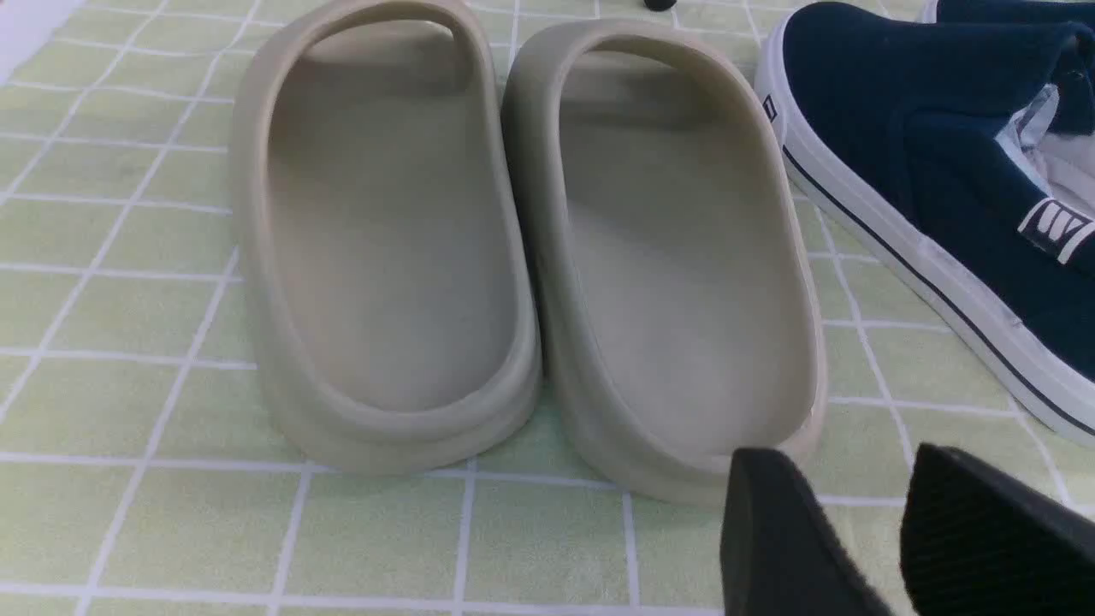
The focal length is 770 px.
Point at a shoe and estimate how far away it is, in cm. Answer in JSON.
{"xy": [678, 302], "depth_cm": 27.0}
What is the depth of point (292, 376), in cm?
21.5
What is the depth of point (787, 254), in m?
0.268
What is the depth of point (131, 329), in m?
0.261
